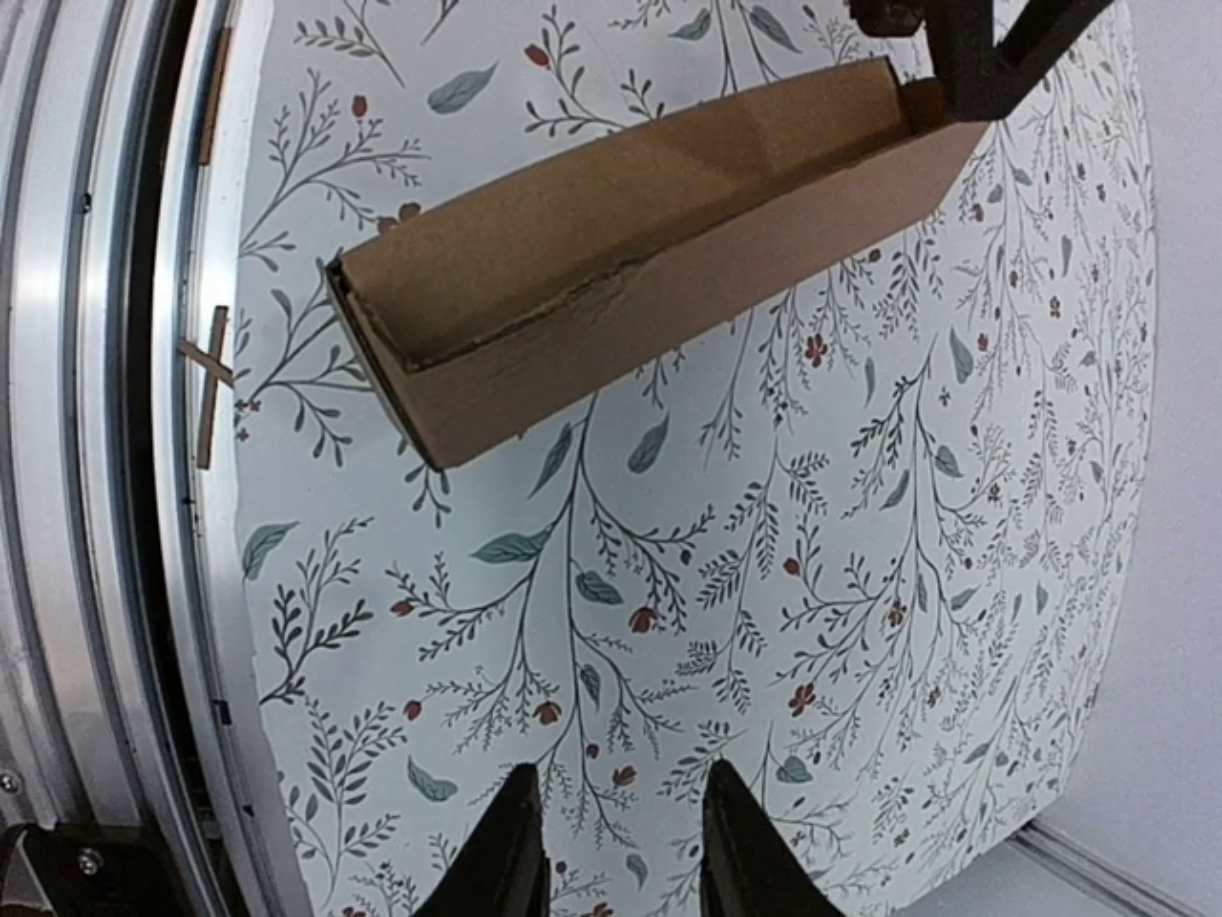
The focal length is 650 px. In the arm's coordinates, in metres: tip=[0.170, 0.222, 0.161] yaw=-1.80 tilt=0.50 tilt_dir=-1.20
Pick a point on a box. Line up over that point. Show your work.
Box: pixel (516, 297)
Spot straight below the gripper: (446, 541)
Offset right in the picture ≈ 0.004 m
Offset up in the picture ≈ 0.079 m
Picture right, in the arm's axes = (cos(yaw), sin(yaw)) = (cos(-1.80), sin(-1.80)) = (-0.227, -0.974)
Picture up, in the arm's axes = (-sin(yaw), cos(yaw)) = (0.974, -0.227)
Move = offset right × picture right + offset up × picture up = 0.004 × (-0.227, -0.974) + 0.079 × (0.974, -0.227) = (0.076, -0.022) m
Target = tip + move = (0.170, 0.222) + (0.076, -0.022) = (0.246, 0.200) m
Length of the move = √(0.076² + (-0.022)²) = 0.079 m
Lined up to begin with (within 0.02 m)? 0.079 ≥ 0.02, so no
